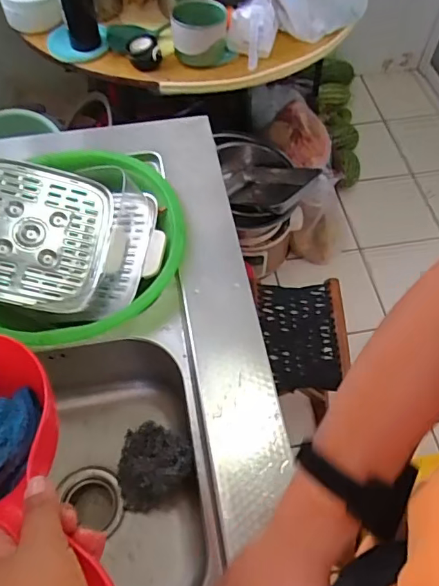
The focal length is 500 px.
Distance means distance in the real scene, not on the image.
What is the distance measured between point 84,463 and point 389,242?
1.135 metres

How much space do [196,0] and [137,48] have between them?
13.5 centimetres

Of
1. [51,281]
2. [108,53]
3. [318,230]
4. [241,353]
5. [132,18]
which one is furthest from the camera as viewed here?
[318,230]

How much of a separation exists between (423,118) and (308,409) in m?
1.036

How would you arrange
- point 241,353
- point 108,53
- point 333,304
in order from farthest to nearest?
point 333,304 > point 108,53 > point 241,353

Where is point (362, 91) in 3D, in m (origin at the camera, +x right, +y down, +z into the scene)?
(0.474, -0.671, 1.665)

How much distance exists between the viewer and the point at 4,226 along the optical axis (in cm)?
73.2

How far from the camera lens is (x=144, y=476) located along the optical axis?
0.703 meters

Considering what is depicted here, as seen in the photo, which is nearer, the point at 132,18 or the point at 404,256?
the point at 132,18

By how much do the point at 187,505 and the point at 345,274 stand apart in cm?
97.8

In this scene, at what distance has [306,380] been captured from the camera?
1.091 m

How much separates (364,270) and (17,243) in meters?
1.081

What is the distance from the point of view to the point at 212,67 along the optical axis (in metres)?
0.923

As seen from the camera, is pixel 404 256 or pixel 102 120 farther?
pixel 404 256

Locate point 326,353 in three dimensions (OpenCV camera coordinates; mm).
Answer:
(238, 135, 1116)

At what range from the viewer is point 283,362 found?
1.103 meters

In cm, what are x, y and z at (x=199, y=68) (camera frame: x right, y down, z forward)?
(-3.6, -41.5, 92.4)

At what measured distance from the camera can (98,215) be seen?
0.779 m

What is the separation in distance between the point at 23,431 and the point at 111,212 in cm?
44.7

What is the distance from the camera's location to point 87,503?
76.5 centimetres

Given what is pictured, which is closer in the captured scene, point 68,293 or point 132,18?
point 68,293

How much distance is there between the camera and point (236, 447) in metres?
0.601

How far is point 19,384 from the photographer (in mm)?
442
